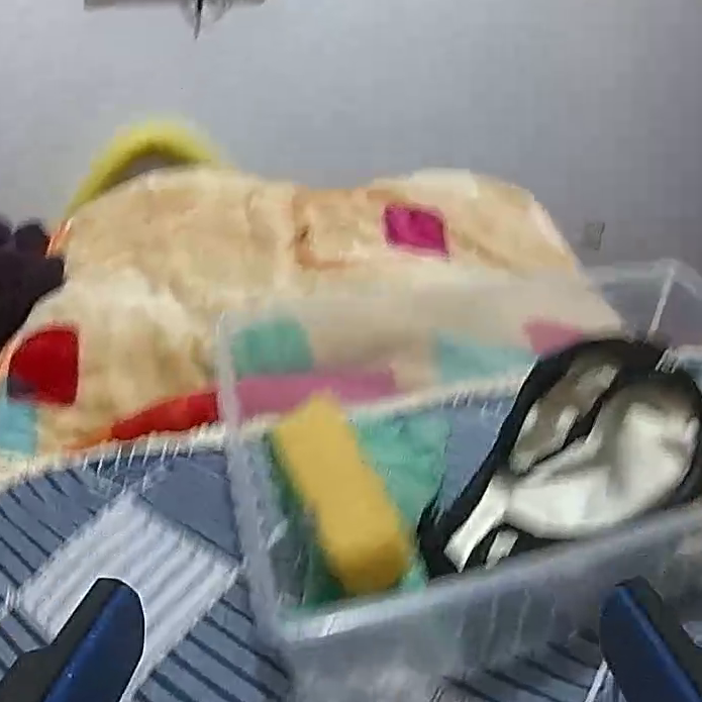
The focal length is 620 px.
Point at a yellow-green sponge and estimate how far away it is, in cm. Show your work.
Location: (364, 541)
Edge pixels: (307, 516), (379, 478)
Size in the image = √((379 - 307)² + (516 - 478)²) = 81 px
True size ≈ 2.6 cm
Depth = focal length × true size / size in the image = 620 × 2.6 / 81 = 19.9 cm
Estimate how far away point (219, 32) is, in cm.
117.1
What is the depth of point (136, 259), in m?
0.645
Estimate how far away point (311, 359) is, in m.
0.288
